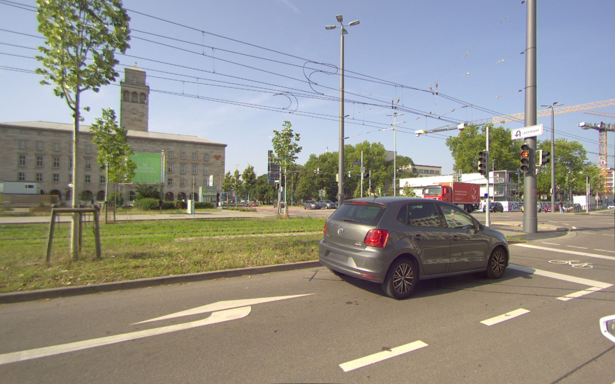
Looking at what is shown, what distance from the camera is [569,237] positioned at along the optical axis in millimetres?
11165

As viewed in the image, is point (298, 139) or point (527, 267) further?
point (298, 139)

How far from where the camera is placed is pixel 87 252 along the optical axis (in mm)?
6348

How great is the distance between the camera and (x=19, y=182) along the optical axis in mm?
74133

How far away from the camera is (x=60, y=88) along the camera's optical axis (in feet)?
18.7

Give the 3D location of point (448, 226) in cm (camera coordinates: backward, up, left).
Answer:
(-520, -51, -228)

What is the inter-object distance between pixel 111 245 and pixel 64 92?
350 centimetres

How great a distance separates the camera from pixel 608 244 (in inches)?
379

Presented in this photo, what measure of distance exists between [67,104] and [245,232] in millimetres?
6105

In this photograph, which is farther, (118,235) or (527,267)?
(118,235)

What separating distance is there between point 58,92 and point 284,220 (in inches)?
440

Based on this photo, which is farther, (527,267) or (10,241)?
(10,241)

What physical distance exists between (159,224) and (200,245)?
6.71 metres

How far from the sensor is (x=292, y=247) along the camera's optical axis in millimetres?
7428

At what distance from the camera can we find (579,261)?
24.2ft

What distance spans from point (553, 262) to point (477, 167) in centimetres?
839

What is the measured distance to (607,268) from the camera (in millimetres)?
6678

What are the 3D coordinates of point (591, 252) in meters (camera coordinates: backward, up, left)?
(-8.40, -1.48, -7.50)

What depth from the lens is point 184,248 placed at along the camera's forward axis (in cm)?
724

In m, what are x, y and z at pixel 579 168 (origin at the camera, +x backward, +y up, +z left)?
(-78.05, 6.22, -66.70)

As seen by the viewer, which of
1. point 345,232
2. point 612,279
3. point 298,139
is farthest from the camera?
point 298,139

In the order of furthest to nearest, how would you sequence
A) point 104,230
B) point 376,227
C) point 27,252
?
point 104,230 > point 27,252 > point 376,227

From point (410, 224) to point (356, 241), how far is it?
0.88m
